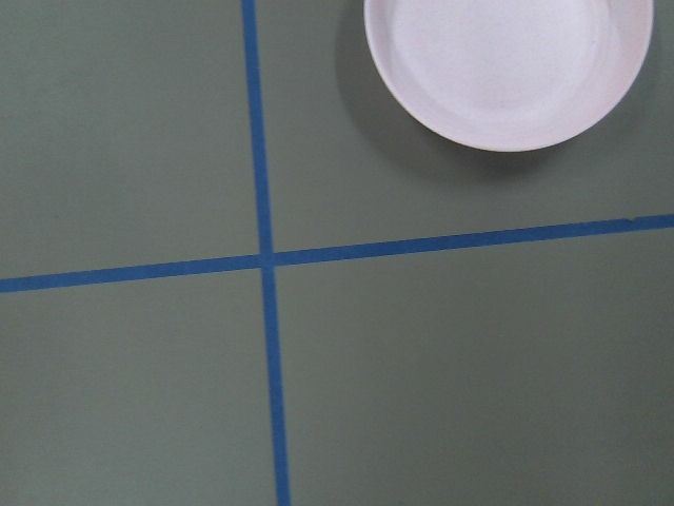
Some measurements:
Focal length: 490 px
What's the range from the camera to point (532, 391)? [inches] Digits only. 14.0
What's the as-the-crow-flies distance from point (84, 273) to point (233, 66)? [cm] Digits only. 19.0
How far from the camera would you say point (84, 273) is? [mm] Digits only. 365
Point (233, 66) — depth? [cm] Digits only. 36.7
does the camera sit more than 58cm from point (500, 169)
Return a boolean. false
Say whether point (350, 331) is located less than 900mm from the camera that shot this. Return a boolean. true
